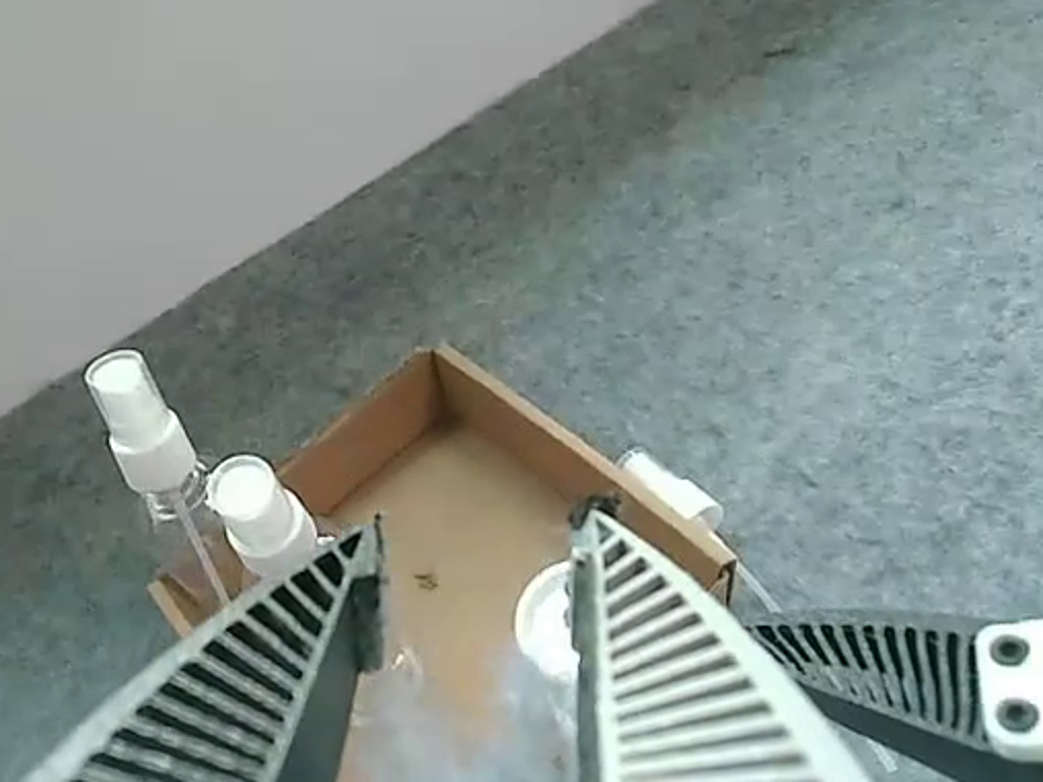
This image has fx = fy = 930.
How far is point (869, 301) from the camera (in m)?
0.399
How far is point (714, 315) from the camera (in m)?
0.414
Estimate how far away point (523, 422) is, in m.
0.363
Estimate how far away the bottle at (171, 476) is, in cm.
28.4
